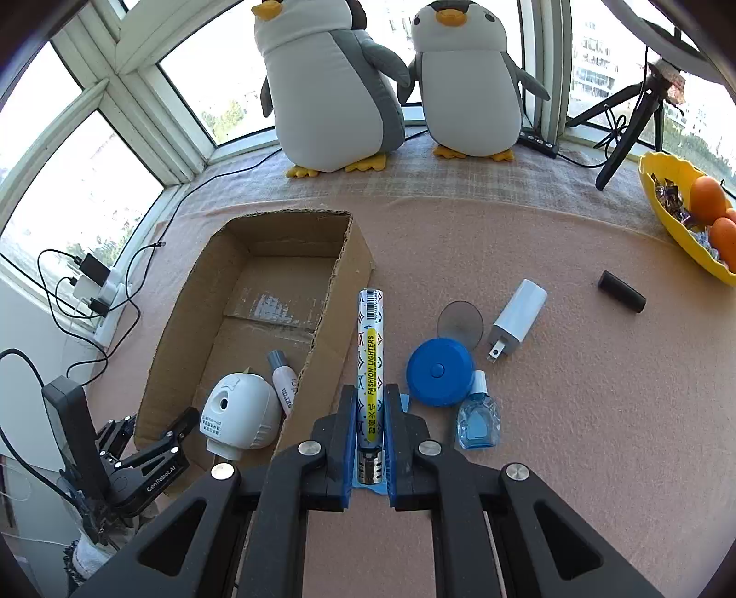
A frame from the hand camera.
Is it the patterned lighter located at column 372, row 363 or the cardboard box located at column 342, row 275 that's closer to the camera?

The patterned lighter

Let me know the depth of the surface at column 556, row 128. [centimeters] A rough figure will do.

Approximately 26 cm

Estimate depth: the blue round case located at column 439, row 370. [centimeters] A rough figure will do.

Approximately 19 cm

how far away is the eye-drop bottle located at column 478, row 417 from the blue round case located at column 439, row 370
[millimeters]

Approximately 43 mm

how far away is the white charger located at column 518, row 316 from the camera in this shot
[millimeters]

Approximately 174 mm

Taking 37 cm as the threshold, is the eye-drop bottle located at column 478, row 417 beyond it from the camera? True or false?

False

